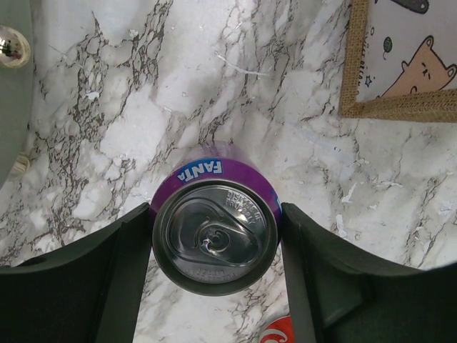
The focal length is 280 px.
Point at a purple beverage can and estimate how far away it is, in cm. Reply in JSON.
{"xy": [216, 209], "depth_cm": 12.1}
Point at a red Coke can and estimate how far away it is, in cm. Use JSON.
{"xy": [278, 332], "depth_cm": 24.1}
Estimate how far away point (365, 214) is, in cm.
24.6
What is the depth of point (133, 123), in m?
0.22
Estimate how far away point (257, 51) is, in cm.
21.3
